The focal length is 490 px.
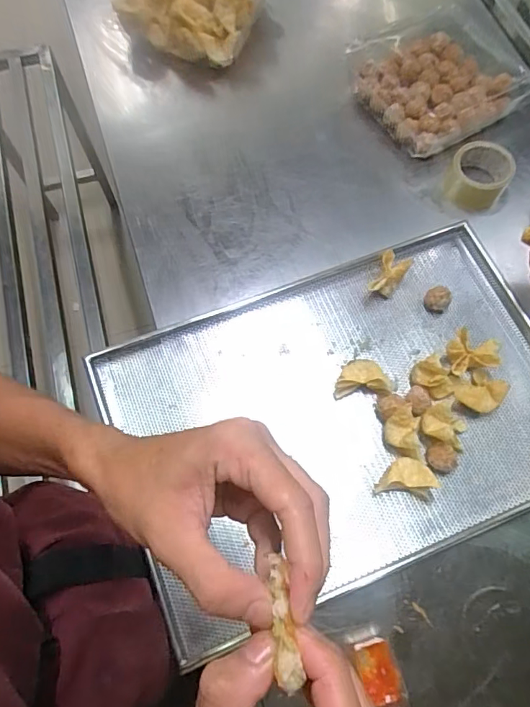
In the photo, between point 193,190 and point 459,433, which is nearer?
point 459,433

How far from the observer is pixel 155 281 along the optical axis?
778 mm

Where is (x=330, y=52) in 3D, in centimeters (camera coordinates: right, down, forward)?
(12.5, -57.6, 93.1)

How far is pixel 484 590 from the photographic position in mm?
618

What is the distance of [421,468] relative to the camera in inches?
25.50

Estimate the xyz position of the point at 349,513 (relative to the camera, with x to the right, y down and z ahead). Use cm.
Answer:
(11.3, 21.5, 65.1)

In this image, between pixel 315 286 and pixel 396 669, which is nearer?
pixel 396 669

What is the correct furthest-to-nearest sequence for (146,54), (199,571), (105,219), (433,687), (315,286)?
(105,219) > (146,54) > (315,286) > (433,687) > (199,571)

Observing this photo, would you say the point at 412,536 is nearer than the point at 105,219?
Yes

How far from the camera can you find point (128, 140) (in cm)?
108.2

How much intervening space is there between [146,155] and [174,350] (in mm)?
578

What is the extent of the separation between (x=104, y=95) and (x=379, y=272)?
70.5 cm

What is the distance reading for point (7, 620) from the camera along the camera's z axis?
309 mm

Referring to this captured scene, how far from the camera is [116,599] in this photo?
451 millimetres

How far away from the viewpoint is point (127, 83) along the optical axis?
962 mm

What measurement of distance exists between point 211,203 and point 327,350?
0.322 m

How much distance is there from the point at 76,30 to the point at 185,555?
112.0 cm

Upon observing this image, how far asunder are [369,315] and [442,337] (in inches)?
4.34

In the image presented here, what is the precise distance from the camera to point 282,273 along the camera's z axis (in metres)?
0.767

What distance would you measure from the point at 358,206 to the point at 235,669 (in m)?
0.747

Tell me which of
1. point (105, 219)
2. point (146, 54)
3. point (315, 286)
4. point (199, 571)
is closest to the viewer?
point (199, 571)

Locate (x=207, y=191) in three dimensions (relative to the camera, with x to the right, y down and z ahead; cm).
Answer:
(-9.8, -27.5, 82.4)

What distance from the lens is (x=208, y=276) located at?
2.508 feet
